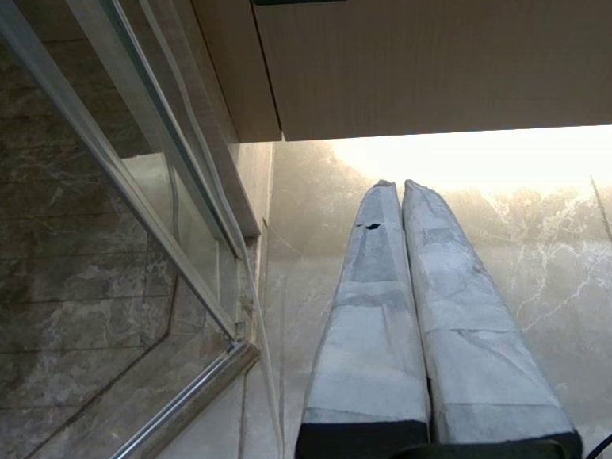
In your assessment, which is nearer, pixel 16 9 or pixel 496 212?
pixel 16 9

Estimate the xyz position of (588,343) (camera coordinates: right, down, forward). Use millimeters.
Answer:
(418, 169, 735)

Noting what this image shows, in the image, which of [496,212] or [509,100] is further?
[496,212]

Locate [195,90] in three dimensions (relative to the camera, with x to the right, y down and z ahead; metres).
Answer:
(-0.115, -0.147, 0.561)

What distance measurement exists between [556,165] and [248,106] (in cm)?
57.7

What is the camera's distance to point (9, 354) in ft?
2.52

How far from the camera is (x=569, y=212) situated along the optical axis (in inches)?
33.50

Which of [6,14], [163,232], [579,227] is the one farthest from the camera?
[579,227]

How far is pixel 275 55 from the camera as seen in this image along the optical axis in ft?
1.95

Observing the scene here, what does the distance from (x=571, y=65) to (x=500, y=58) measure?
9.1cm

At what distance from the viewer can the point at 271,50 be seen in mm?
588

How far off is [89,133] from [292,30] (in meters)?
0.27

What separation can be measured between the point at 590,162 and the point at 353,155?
433mm

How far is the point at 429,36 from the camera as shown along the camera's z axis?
22.33 inches

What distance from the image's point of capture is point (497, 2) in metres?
0.53

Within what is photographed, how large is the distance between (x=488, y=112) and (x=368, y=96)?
0.16 m

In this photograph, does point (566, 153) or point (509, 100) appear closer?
point (509, 100)

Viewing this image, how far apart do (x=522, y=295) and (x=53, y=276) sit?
0.72 meters

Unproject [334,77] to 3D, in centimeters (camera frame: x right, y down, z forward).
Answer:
(3.5, -18.2, 61.9)

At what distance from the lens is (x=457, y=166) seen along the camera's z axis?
0.93 m

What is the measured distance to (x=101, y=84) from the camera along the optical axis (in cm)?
42.0

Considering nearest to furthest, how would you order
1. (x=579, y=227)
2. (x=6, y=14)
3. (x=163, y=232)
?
(x=6, y=14), (x=163, y=232), (x=579, y=227)

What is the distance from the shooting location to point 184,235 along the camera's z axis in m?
0.57
